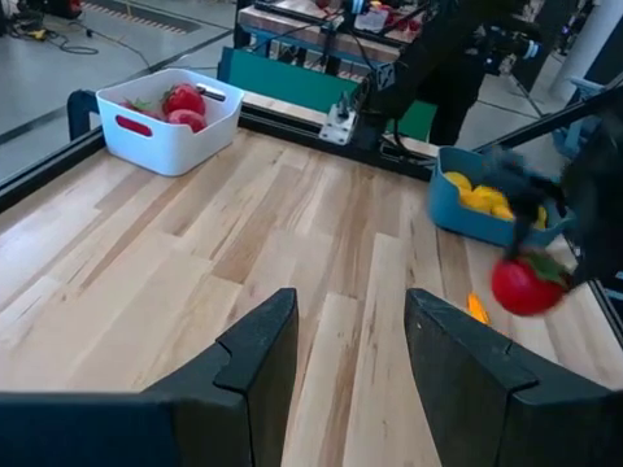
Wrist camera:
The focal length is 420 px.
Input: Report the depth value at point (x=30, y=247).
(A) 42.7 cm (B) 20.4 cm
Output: (A)
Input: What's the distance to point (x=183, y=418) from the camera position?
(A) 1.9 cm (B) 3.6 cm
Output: (B)
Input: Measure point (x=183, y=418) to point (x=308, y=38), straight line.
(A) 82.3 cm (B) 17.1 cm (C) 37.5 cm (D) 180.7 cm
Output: (D)
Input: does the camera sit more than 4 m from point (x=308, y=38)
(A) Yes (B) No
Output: (B)
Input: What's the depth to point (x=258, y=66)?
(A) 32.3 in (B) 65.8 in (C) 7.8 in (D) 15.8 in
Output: (B)
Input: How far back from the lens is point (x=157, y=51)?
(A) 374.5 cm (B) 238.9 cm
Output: (A)
